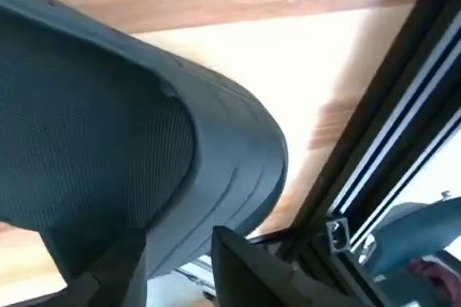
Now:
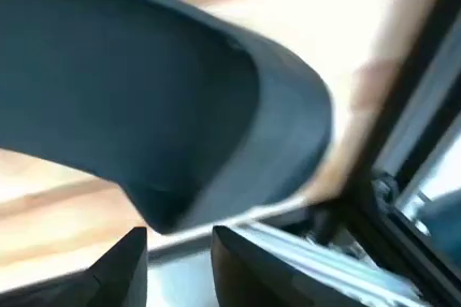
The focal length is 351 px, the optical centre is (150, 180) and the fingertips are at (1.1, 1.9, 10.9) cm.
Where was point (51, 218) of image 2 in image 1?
out of view
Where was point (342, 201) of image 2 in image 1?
[295, 234]
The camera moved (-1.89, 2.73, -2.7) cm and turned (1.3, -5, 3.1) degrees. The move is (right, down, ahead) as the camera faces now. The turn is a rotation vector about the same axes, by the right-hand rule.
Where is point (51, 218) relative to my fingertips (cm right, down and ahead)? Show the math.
Match in image 1: out of view, so can't triangulate
Depth ≈ 22.9 cm
Right of the camera = (x - centre x) × depth / focal length = (51 - 150) × 22.9 / 351 = -6.5 cm
Down from the camera = (y - centre y) × depth / focal length = (218 - 180) × 22.9 / 351 = 2.5 cm
From the fingertips = (right, down, depth) - fingertips = (-6.5, 2.5, 22.9) - (1.1, 1.9, 10.9) = (-7.6, 0.6, 12.0) cm
Between the fingers? no
